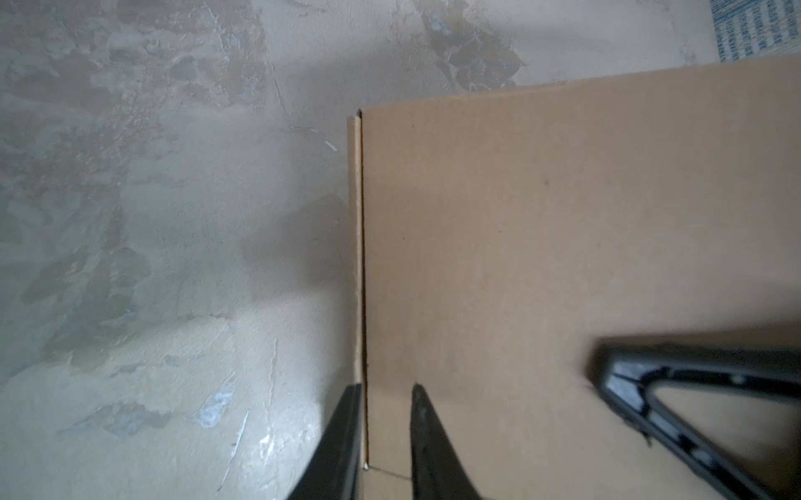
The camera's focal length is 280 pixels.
The along-axis distance from the fingertips to the plain brown cardboard paper box at <565, 216> works out to 3 centimetres.
The lateral correction needed for the plain brown cardboard paper box at <565, 216> is to the right.
In the gripper's frame, the plain brown cardboard paper box at <565, 216> sits relative to its pointing line, up or down, at 5 centimetres up.
